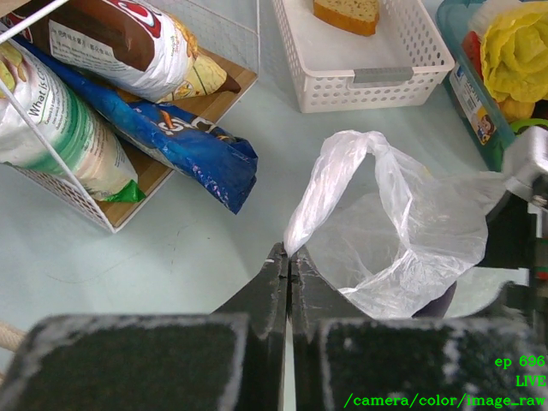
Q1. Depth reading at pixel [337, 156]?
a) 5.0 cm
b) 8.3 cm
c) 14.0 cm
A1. c) 14.0 cm

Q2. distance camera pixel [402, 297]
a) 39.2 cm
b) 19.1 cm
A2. b) 19.1 cm

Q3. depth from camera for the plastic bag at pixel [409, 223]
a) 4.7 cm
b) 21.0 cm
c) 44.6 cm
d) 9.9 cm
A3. b) 21.0 cm

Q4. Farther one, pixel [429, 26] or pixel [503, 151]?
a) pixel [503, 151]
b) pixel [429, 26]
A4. b) pixel [429, 26]

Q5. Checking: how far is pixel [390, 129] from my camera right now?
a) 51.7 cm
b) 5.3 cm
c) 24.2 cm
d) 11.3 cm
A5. a) 51.7 cm

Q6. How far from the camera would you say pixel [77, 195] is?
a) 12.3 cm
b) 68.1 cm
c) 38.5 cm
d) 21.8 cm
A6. c) 38.5 cm

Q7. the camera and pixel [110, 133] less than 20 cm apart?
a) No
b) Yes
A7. a) No

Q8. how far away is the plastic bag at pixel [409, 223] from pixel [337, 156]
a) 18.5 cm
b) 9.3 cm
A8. b) 9.3 cm

